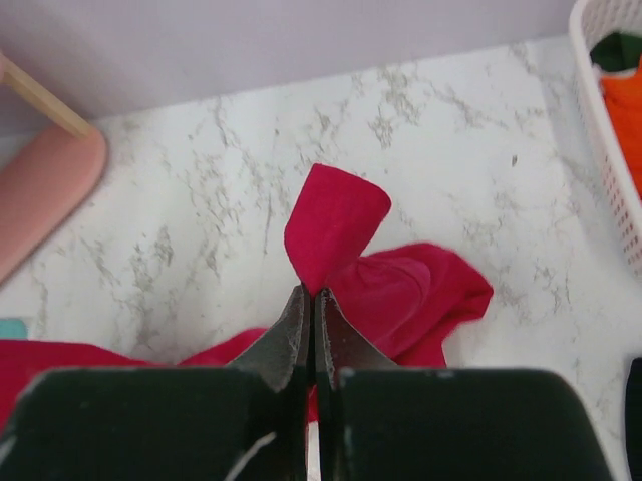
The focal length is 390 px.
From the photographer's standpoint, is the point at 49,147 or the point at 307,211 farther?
the point at 49,147

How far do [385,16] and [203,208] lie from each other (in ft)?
1.100

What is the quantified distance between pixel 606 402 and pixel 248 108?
54.3cm

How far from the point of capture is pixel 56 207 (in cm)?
57.1

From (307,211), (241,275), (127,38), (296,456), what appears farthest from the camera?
(127,38)

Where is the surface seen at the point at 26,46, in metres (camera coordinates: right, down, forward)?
(-0.402, -0.268, 0.535)

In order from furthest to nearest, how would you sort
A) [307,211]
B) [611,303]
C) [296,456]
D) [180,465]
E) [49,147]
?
[49,147] → [611,303] → [307,211] → [296,456] → [180,465]

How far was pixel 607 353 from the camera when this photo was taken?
0.344 metres

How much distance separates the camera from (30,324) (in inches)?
21.03

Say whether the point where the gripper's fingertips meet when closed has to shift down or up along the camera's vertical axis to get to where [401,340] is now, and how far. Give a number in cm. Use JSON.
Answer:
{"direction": "down", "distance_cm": 6.9}

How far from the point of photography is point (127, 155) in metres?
0.612

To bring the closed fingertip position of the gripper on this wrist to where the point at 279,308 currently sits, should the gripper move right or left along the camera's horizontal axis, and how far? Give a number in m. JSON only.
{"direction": "left", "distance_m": 0.043}

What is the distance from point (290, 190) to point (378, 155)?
0.391 ft

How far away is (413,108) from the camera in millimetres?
500

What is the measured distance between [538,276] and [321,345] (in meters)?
0.363

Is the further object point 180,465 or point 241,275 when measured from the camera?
point 241,275

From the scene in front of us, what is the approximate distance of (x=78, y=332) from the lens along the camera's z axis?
507 millimetres

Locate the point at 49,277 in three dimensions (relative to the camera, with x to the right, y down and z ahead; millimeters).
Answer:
(-387, 51, 558)

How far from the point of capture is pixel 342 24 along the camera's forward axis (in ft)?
1.594

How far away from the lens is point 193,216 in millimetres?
529

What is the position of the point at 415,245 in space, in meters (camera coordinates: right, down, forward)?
(0.102, 0.004, 0.415)

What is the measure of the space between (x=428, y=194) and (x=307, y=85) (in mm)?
252

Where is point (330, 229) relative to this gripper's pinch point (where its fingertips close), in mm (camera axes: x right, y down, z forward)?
(6, -25, 3)

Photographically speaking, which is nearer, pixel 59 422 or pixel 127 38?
pixel 59 422

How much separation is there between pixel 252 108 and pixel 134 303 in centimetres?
31.7

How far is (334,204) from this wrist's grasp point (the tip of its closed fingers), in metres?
0.037

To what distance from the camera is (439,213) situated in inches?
17.17
